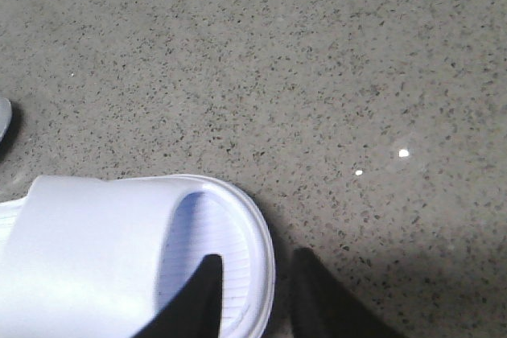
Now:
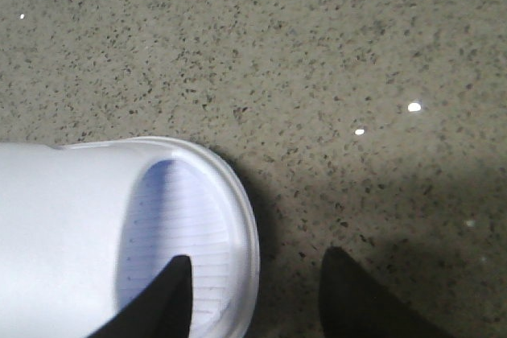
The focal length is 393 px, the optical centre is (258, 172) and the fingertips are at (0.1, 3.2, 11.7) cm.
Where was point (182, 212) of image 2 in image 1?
[209, 236]
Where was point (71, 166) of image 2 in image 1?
[119, 194]
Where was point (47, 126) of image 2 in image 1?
[90, 166]
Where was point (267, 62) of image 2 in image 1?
[282, 116]
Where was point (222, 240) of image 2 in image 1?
[243, 258]
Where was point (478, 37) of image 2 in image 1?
[455, 99]
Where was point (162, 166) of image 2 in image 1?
[192, 198]
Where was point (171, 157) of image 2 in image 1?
[201, 189]
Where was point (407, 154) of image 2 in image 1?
[398, 191]
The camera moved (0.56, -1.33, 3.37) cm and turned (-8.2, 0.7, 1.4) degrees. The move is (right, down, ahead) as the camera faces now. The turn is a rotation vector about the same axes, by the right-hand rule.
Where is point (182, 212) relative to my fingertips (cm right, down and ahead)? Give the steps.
Same point in image 1: (209, 236)
Lens distortion: small
Without the rotation = (209, 236) rotated by (8.2, -0.7, -1.4) degrees = (206, 180)
Shift in y = 180 - 212 = -32 px
Pixels from centre = 180 - 172 = 8 px
Depth = (focal length * move down - pixels from centre * move ahead) / shift = (393 * (-1.33) - 8 * 3.37) / (-32) = (-522.69 - 26.96) / (-32) = -549.65 / (-32) = 17.2 cm
Right of the camera = (x - centre x) * depth / focal length = (182 - 258) * 17.2 / 393 = -3.3 cm
Down from the camera = (y - centre y) * depth / focal length = (212 - 172) * 17.2 / 393 = 1.8 cm
From the fingertips = (right, down, depth) - fingertips = (-3.3, 1.8, 17.2) - (0.1, 3.2, 11.7) = (-3.4, -1.4, 5.5) cm
Between the fingers? no
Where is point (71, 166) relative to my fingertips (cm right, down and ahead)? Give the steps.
Same point in image 1: (119, 194)
Lens distortion: small
Without the rotation = (119, 194) rotated by (8.2, -0.7, -1.4) degrees = (113, 141)
Shift in x = 113 - 71 = 42 px
Pixels from centre = 113 - 258 = -145 px
Depth = (focal length * move right - pixels from centre * move ahead) / shift = (393 * 0.56 - (-145) * 3.37) / 42 = (220.08 - (-488.65)) / 42 = 708.73 / 42 = 16.9 cm
Right of the camera = (x - centre x) * depth / focal length = (71 - 258) * 16.9 / 393 = -8.0 cm
Down from the camera = (y - centre y) * depth / focal length = (166 - 172) * 16.9 / 393 = -0.3 cm
From the fingertips = (right, down, depth) - fingertips = (-8.0, -0.3, 16.9) - (0.1, 3.2, 11.7) = (-8.1, -3.5, 5.2) cm
Between the fingers? no
